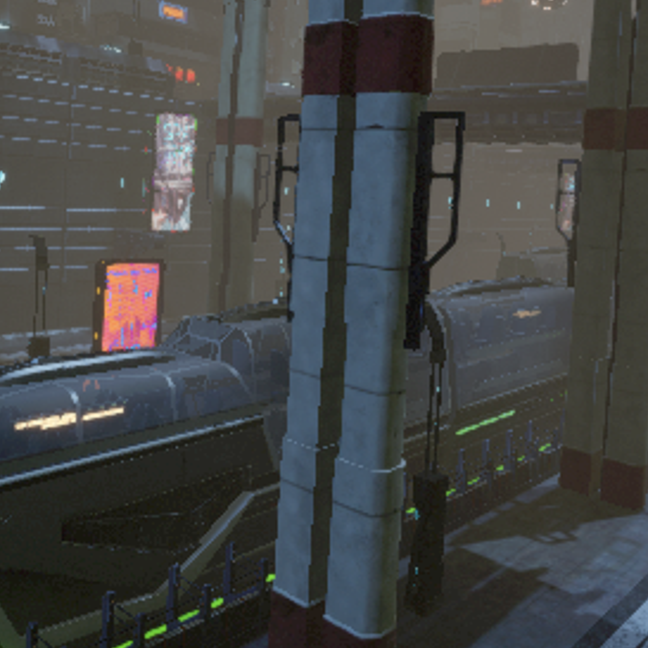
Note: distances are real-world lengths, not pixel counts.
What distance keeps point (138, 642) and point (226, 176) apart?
20127 mm

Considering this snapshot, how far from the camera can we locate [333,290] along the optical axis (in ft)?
38.7

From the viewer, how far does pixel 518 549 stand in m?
17.5

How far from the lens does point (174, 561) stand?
46.8ft

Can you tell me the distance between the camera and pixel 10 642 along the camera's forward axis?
41.5 feet

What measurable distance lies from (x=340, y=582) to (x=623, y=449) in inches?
414

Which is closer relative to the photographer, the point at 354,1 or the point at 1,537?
the point at 354,1

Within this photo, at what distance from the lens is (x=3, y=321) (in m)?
36.4

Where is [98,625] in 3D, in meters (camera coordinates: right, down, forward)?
(-3.61, 4.75, 13.55)

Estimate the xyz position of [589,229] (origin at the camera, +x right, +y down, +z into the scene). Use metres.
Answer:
(7.01, -2.57, 19.37)

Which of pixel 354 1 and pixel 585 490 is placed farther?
pixel 585 490

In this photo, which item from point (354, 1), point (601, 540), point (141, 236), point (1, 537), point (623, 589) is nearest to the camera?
point (354, 1)

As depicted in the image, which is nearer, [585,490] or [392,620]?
[392,620]

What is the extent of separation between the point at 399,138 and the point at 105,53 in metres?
32.1

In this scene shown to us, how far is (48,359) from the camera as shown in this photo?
43.1ft

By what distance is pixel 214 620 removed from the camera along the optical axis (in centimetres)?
1322

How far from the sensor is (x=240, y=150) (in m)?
28.8

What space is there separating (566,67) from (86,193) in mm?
23955

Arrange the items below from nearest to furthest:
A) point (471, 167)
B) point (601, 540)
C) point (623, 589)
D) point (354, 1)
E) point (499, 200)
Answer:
point (354, 1)
point (623, 589)
point (601, 540)
point (471, 167)
point (499, 200)

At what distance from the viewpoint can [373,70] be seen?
1058 cm

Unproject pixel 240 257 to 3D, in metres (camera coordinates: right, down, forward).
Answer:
(-3.13, -2.75, 29.41)

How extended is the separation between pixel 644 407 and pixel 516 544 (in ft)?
16.1

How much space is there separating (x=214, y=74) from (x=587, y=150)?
4196cm
